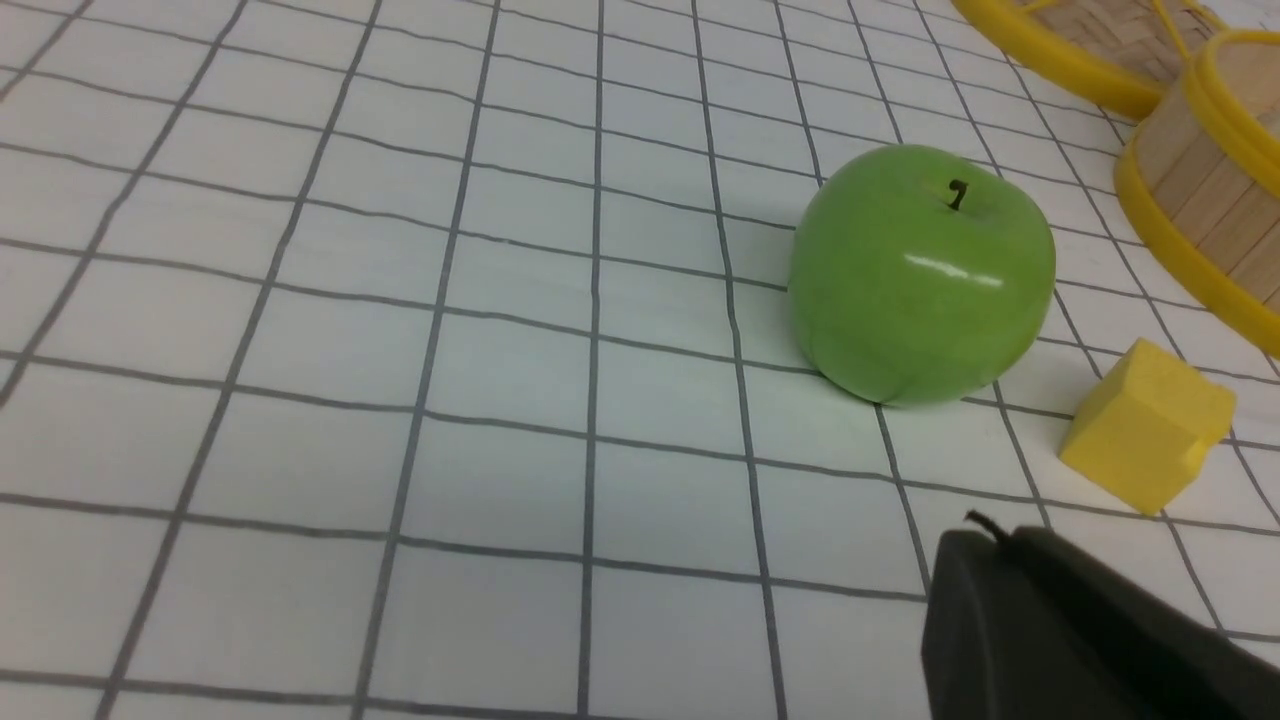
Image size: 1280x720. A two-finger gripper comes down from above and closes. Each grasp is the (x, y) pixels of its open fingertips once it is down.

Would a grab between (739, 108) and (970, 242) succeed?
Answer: No

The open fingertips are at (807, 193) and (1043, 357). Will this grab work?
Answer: Yes

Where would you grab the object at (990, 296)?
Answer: [[787, 202], [1054, 353]]

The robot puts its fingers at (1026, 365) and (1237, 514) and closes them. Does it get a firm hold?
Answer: Yes

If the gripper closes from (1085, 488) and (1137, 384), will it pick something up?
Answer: Yes

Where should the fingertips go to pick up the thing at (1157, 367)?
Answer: [[1049, 393], [1210, 492]]

